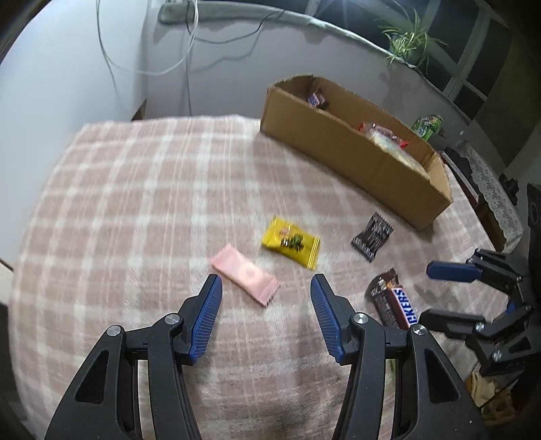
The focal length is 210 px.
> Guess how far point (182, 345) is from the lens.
The range from the camera to point (182, 345) is 6.4 cm.
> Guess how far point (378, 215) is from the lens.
The range from the camera to point (378, 215) is 19.8 cm.
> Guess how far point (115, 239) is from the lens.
The range from the camera to point (115, 239) is 13.4 cm.
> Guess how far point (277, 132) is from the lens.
The range from the camera to point (277, 132) is 23.7 cm.
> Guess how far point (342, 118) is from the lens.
The range from the camera to point (342, 118) is 32.0 cm.
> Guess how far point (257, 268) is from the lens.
The range from the camera to point (257, 268) is 14.8 cm.
